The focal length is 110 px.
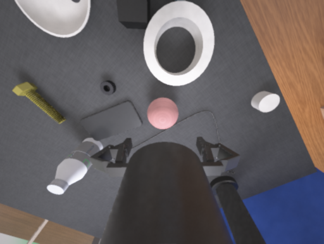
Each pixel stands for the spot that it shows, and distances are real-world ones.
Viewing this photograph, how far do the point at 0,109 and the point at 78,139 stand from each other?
191 mm

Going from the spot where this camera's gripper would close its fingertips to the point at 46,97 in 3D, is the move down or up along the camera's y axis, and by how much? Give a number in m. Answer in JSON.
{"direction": "up", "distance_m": 0.086}

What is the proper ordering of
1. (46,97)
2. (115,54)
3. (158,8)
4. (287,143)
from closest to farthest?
(158,8), (115,54), (46,97), (287,143)

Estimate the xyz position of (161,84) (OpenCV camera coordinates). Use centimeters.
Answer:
(-0.2, -8.1, 24.7)

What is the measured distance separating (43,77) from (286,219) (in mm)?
768

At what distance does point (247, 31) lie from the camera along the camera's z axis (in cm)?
20.0

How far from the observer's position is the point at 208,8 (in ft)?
0.614

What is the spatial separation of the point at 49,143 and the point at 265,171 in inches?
26.76

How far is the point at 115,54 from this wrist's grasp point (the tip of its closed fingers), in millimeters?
196

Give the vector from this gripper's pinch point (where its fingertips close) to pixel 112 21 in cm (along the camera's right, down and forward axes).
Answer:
(-9.1, -20.4, 3.6)

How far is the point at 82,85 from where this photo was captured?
0.823 feet

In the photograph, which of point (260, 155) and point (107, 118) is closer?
point (107, 118)

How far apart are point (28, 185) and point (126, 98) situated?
55.1 cm

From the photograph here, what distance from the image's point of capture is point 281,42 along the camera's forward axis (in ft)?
2.377

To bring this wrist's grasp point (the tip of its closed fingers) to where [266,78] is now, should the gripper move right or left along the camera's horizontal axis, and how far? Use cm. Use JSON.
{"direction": "right", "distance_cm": 21.7}

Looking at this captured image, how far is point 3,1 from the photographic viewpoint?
189 millimetres

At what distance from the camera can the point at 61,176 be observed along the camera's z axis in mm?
226

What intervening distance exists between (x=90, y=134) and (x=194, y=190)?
0.319 meters

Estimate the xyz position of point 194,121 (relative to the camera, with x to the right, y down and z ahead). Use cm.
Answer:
(8.3, -0.2, 28.7)

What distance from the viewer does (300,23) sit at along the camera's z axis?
2.227 ft

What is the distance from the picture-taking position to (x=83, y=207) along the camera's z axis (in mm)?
505

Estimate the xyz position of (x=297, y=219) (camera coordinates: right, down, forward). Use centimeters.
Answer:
(40.8, 29.0, 33.8)

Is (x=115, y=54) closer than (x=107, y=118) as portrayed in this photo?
Yes

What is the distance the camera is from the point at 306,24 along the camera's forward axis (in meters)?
0.682

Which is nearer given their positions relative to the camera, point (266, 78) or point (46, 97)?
point (266, 78)

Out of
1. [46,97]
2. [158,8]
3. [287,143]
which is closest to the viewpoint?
[158,8]

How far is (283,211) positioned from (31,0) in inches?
31.14
